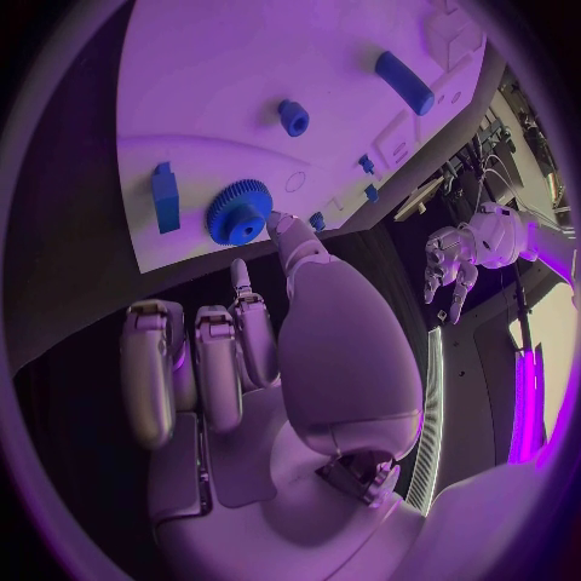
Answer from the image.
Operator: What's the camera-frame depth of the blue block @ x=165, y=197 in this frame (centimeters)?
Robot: 5.9 cm
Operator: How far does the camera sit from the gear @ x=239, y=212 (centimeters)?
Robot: 11.6 cm
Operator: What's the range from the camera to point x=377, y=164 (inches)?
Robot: 7.5 in
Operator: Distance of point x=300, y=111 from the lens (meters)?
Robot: 0.060 m
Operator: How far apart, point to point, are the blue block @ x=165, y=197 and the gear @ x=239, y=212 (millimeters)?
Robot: 62 mm
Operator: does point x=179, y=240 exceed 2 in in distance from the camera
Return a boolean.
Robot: True
